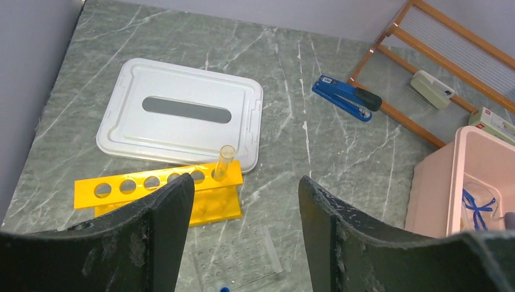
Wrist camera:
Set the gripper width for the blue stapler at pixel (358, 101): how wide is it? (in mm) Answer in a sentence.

The width across the blue stapler at pixel (358, 101) works out to 54 mm.

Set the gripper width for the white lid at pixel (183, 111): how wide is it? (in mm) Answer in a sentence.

The width across the white lid at pixel (183, 111) works out to 290 mm.

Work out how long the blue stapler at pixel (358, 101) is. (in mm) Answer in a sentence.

The longest measurement of the blue stapler at pixel (358, 101) is around 142 mm.

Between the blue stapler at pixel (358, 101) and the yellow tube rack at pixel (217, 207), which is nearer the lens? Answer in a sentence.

In this photo, of the yellow tube rack at pixel (217, 207) and the blue stapler at pixel (358, 101), the one closer to the camera is the yellow tube rack.

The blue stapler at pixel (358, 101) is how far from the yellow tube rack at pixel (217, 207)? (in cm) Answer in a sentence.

Measured in 3D, the distance from the yellow tube rack at pixel (217, 207) to the blue stapler at pixel (358, 101) is 38 cm.

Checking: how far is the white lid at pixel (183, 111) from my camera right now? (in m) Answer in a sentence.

The white lid at pixel (183, 111) lies at roughly 0.51 m from the camera.

